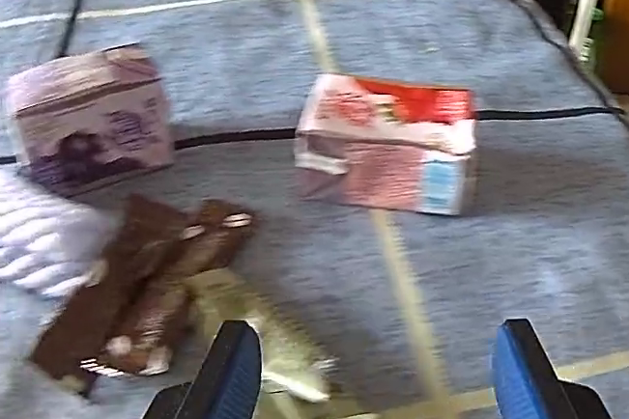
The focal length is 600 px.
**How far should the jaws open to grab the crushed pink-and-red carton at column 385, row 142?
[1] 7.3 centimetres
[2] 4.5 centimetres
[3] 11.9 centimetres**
[1]

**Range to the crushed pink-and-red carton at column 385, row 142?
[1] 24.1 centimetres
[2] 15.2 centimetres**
[1]

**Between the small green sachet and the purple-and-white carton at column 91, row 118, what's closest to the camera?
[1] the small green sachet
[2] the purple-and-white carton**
[1]

